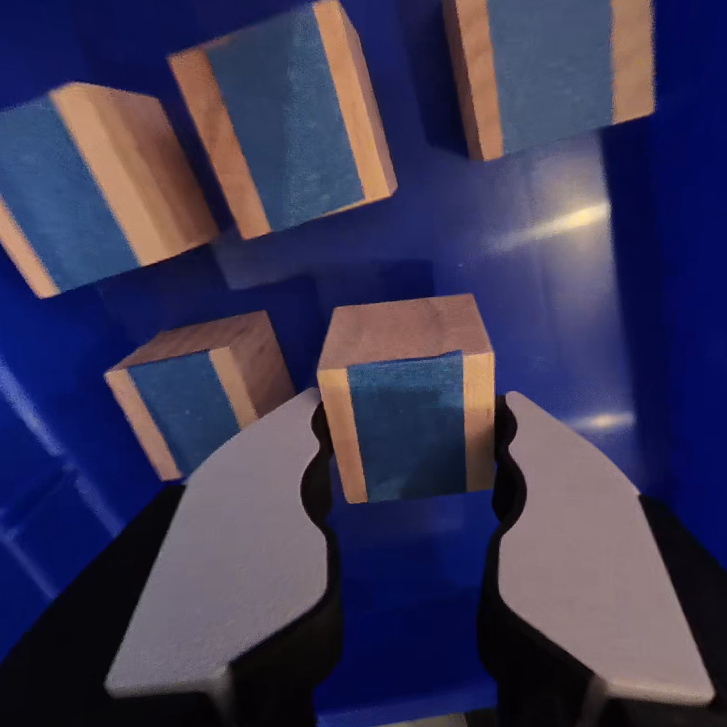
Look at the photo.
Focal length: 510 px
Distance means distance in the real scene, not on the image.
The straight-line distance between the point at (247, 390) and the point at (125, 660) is 9.4 cm.
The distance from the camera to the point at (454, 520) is 20.8 cm.
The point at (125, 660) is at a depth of 6.3 cm.
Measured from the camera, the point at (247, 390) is 15.3 cm away.
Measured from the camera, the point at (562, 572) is 7.1 cm away.
